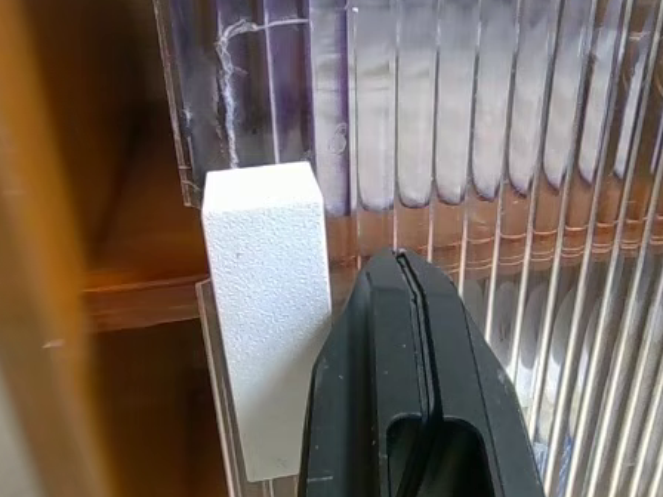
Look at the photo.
**Question:** the depth at pixel (236, 237)?
(1) 183 mm (2) 704 mm (3) 93 mm (4) 359 mm
**Answer:** (3)

**Question:** Camera distance of the white handle at pixel (265, 311)?
(1) 37 mm (2) 158 mm (3) 60 mm (4) 97 mm
**Answer:** (4)

**Question:** Estimate how far the white handle at pixel (265, 311) lies from pixel (412, 280) in the physical scene.
(1) 44 mm (2) 25 mm
**Answer:** (2)

**Question:** How distant is pixel (502, 372) from pixel (566, 213)?
(1) 98 mm (2) 49 mm (3) 24 mm (4) 199 mm
**Answer:** (1)

**Question:** Tell me how much more distant pixel (566, 213) is than pixel (246, 444).
(1) 20 mm (2) 56 mm (3) 12 mm (4) 34 mm
**Answer:** (2)

